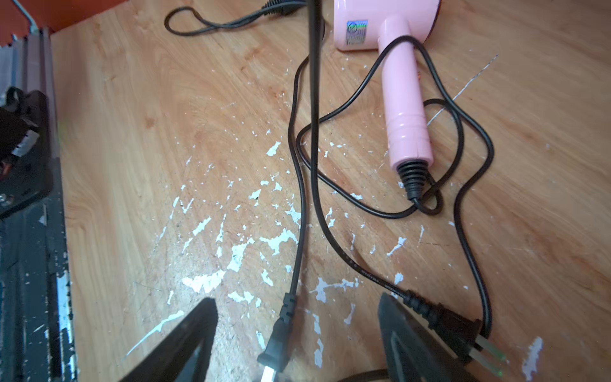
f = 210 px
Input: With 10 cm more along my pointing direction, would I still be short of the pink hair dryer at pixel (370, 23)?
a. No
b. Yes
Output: b
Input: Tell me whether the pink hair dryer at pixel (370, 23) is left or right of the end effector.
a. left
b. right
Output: b
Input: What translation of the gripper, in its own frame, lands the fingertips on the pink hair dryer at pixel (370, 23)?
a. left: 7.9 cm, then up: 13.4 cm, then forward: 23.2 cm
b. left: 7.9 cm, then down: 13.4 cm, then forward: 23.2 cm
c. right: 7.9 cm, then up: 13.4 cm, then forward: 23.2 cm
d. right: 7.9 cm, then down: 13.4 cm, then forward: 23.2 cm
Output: c
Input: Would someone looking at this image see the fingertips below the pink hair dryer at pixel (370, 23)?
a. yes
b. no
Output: a
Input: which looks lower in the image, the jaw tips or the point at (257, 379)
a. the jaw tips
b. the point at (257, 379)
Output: b
